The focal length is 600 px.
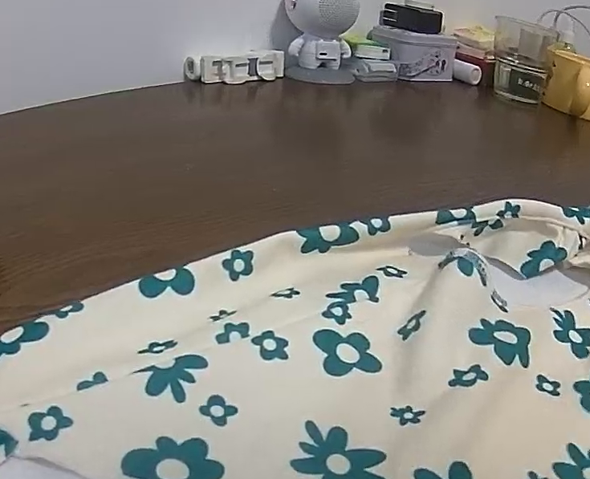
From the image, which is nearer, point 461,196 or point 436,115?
point 461,196

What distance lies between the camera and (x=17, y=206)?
0.337m

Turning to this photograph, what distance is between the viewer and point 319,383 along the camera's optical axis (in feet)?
0.685

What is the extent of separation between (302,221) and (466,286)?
10.8 centimetres

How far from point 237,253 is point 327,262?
4.2cm

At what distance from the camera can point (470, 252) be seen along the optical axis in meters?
0.290

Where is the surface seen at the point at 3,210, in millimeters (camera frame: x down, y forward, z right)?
(-24, 333, -174)

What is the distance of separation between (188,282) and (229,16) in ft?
1.650

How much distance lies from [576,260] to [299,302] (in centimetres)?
16.5

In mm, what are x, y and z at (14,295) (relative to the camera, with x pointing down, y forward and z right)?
(22, 252, -128)

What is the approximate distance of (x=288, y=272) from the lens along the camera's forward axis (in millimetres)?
266

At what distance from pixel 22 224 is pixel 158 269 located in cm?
10.0

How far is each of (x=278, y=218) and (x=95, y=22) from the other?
372 millimetres

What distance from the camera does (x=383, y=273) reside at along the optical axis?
0.273 m

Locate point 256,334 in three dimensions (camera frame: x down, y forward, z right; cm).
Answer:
(3.6, 22.7, -1.5)

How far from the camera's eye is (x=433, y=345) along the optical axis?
0.232 m

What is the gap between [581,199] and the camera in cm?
44.4

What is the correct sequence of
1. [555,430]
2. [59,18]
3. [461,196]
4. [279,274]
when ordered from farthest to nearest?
1. [59,18]
2. [461,196]
3. [279,274]
4. [555,430]

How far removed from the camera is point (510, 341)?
24.0 centimetres

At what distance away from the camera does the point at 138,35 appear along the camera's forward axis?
60.5 cm

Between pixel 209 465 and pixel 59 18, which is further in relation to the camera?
pixel 59 18

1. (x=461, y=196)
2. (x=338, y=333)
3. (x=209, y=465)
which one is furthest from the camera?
(x=461, y=196)

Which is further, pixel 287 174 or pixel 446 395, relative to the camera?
pixel 287 174
